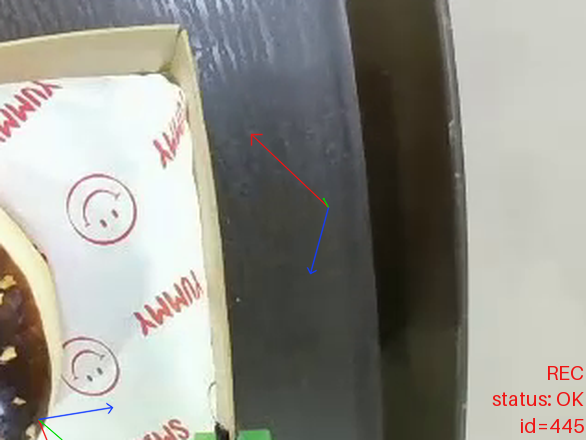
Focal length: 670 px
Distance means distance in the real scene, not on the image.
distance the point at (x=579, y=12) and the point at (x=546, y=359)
24.6 cm
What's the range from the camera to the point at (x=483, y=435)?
48.1 cm
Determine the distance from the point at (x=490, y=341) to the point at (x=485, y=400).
4.8 cm
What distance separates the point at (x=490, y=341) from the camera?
45.9 cm
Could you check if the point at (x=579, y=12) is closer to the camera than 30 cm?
no
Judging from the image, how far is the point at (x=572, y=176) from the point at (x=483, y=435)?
20.1 cm
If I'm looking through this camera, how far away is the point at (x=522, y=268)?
44.7 cm
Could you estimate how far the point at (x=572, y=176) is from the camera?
43.6 cm
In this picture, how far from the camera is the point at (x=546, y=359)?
47.2 cm
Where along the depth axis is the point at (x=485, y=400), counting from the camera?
47.3 cm
